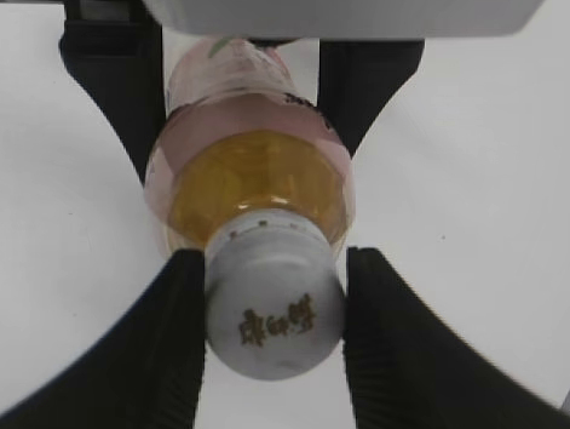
The distance of the bottle at (251, 176) from the spot at (500, 411) is about 7.6 centimetres.
From the viewpoint of this photo, the cap at (275, 309) is 11.3 centimetres away.
Of the bottle at (251, 176) and the spot at (497, 385), the shallower in depth is the spot at (497, 385).
Between the spot at (500, 411) and the spot at (517, 244), the more distant from the lens is the spot at (517, 244).
The estimated depth of the spot at (303, 135) from the camera is 14.3 centimetres.
